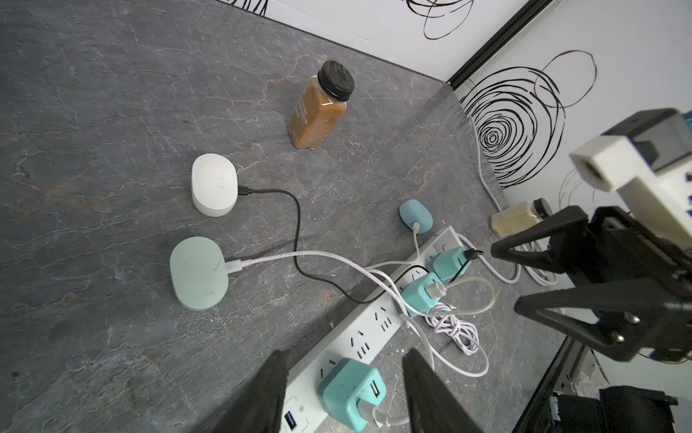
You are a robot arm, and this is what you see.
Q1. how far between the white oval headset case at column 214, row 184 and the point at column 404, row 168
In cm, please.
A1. 34.1 centimeters.

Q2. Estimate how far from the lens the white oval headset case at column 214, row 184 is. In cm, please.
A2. 23.7 centimeters.

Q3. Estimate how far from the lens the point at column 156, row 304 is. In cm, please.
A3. 20.3 centimeters.

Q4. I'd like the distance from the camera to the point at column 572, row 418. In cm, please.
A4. 40.3 centimeters.

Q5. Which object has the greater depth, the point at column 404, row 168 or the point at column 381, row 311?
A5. The point at column 404, row 168.

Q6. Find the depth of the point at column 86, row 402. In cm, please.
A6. 16.6 centimeters.

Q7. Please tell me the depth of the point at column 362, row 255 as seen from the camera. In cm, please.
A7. 33.6 centimeters.

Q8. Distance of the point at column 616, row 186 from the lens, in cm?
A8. 16.6 centimeters.

